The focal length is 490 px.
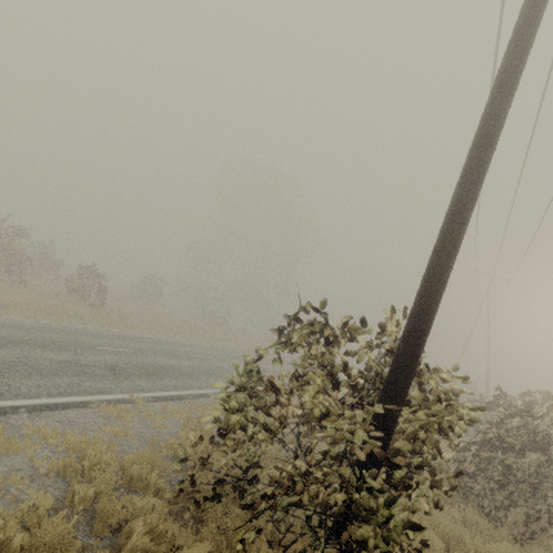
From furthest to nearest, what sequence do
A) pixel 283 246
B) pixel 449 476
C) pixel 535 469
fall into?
pixel 283 246
pixel 535 469
pixel 449 476

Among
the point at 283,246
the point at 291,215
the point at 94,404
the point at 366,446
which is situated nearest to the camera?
the point at 366,446

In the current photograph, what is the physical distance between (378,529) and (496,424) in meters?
8.08

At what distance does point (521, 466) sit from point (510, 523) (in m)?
1.55

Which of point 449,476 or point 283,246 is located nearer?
point 449,476

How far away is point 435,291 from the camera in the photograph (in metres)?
5.19

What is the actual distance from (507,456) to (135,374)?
382 inches

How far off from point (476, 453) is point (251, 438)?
7.87m

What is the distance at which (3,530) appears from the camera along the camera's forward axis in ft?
14.9

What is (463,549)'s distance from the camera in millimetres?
8970

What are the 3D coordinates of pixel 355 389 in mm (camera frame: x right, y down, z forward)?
(962, 1395, 5979)

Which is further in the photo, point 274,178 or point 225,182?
point 225,182

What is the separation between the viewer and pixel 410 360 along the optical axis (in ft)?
16.9

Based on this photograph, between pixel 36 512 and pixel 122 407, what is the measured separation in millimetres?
4705

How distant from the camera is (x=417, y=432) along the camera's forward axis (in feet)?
17.7

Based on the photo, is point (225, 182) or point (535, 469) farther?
point (225, 182)

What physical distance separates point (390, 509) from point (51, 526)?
3492mm

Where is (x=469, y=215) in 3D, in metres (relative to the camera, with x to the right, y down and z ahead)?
(2.01, -0.62, 5.27)

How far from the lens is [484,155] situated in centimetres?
528

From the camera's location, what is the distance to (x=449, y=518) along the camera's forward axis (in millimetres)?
10318

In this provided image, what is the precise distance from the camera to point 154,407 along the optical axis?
11649mm

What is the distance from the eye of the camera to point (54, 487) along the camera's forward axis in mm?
6292
